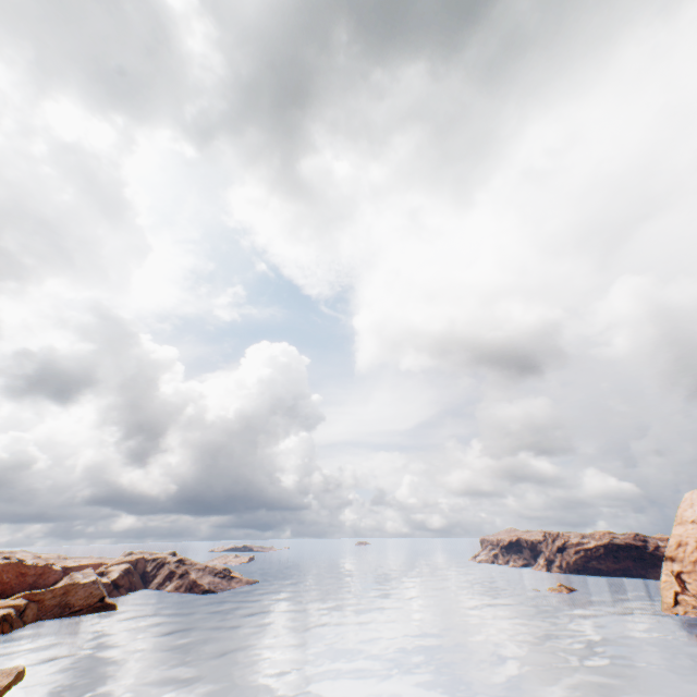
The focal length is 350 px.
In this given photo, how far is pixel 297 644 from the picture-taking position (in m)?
64.2

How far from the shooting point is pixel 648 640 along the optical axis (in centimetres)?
6369

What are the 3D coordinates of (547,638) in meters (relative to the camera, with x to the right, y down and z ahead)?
(37.32, 54.50, 65.44)

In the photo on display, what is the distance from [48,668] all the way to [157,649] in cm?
1545

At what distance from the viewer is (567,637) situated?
65938mm

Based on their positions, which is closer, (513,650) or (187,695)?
(187,695)

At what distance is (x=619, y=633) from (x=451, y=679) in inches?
1713

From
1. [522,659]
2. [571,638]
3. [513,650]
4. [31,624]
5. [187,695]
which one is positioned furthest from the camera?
[31,624]

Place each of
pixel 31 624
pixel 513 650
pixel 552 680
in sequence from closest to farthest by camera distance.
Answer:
pixel 552 680, pixel 513 650, pixel 31 624

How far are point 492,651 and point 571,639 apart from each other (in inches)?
698

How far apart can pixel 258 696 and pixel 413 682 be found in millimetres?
20971

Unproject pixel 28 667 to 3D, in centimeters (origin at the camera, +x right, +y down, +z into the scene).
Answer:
(-5067, 5050, 5525)

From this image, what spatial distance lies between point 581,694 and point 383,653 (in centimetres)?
2867

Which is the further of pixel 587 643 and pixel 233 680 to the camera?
pixel 587 643

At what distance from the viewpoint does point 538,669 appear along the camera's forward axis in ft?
171

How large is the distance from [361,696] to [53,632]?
234 feet

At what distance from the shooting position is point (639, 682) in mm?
47719

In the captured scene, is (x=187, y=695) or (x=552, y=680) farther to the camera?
(x=552, y=680)

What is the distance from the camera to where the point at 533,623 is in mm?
75188

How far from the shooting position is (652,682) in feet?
156

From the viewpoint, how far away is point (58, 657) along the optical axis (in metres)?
59.3

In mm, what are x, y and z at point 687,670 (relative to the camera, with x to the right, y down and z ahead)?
(49828, 47268, 51188)

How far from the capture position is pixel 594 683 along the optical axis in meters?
47.6
